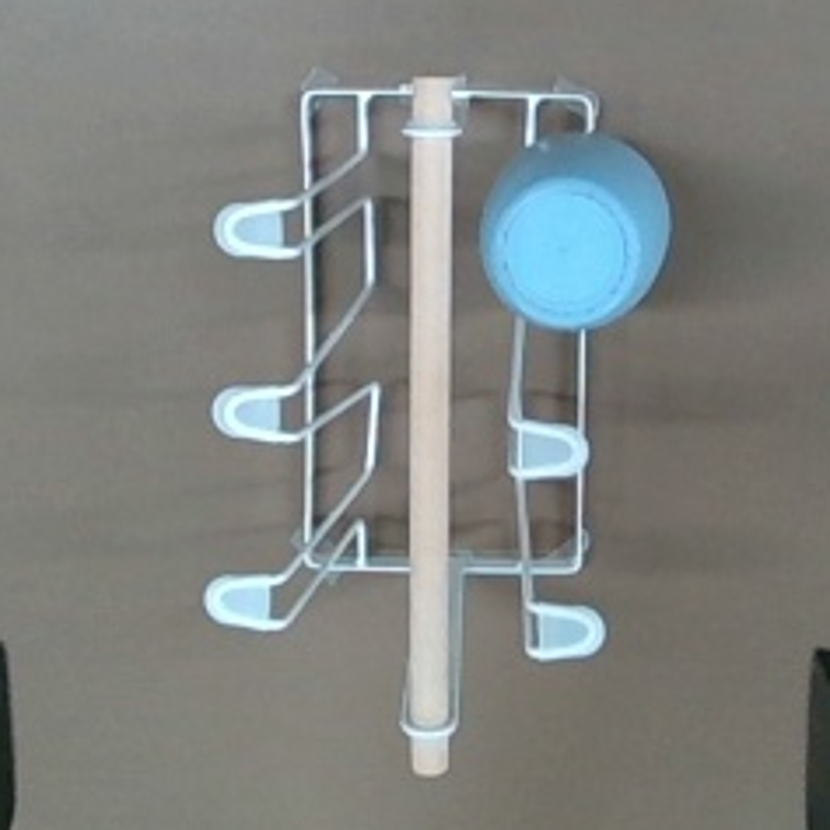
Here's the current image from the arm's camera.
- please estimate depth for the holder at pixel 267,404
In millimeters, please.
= 491
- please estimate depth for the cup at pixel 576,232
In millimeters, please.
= 471
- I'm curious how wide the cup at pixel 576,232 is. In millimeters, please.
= 70
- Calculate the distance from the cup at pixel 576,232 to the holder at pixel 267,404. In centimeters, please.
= 12.8
